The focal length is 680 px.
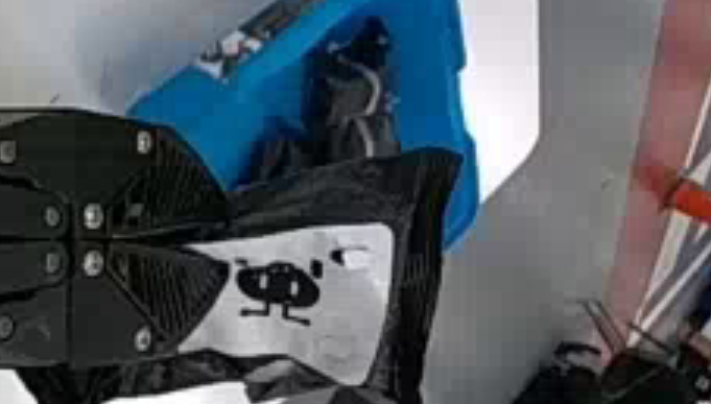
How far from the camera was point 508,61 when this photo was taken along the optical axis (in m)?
0.696

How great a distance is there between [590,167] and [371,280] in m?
3.350

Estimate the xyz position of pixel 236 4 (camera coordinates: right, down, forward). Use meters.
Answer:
(-0.071, -0.121, 0.436)

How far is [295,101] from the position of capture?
0.511 metres

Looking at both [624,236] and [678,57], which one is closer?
[678,57]

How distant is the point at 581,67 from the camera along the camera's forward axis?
105.03 inches

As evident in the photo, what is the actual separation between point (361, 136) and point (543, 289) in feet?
12.160

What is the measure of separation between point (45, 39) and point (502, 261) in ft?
9.921

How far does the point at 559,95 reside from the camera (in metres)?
2.664

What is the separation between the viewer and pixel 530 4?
0.665 m

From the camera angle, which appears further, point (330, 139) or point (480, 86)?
point (480, 86)

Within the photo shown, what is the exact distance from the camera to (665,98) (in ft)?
11.813

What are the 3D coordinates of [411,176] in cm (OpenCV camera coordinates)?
(2.3, -1.0, 26.8)

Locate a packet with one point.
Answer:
(314, 295)

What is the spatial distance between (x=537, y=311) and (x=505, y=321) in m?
0.434

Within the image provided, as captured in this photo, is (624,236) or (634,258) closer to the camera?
(624,236)

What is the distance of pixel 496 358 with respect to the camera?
160.19 inches

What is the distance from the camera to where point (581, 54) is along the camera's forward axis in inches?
102.29
